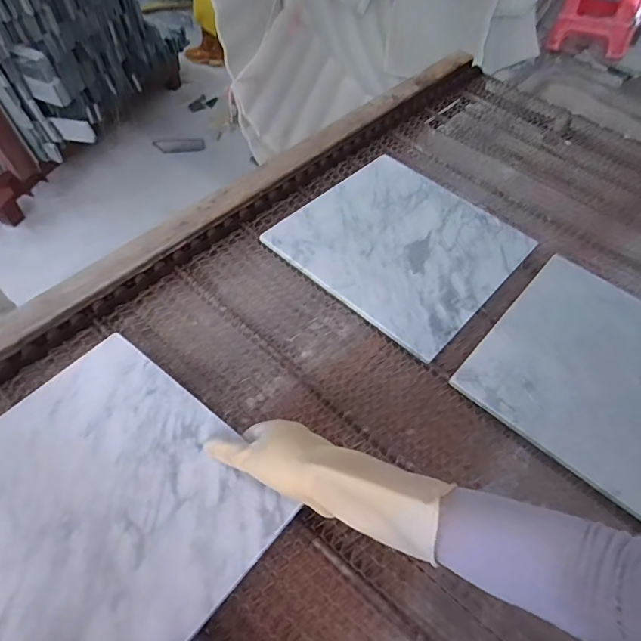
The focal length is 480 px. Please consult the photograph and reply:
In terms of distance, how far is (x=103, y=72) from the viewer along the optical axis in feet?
5.39

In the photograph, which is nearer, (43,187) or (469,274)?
(469,274)

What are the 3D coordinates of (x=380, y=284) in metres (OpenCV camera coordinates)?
(0.081, -0.049, 0.649)

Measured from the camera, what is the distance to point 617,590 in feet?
0.98

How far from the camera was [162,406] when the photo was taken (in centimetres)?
50.3

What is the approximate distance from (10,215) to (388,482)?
1.73m

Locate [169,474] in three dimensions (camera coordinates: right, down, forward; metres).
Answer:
(-0.145, 0.148, 0.460)

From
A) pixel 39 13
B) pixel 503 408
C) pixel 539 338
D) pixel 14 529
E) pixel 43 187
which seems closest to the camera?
pixel 14 529

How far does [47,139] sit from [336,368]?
1.42 meters

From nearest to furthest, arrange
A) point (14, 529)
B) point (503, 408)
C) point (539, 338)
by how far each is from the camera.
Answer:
1. point (14, 529)
2. point (503, 408)
3. point (539, 338)

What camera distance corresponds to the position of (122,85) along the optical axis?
5.772 ft

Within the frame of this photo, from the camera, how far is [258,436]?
1.522ft

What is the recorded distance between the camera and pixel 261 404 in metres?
0.56

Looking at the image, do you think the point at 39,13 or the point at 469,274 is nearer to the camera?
the point at 469,274

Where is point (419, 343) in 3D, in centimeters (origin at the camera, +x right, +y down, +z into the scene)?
(12.5, 2.9, 60.6)

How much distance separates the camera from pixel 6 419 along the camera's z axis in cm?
49.8

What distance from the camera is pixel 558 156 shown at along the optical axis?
1.00m

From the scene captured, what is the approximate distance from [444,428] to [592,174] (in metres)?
0.79

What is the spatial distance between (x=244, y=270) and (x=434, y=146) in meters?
0.46

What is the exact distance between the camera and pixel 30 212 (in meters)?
1.63

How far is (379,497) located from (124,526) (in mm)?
235

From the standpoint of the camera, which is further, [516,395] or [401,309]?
[401,309]

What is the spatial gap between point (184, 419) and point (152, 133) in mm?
1805
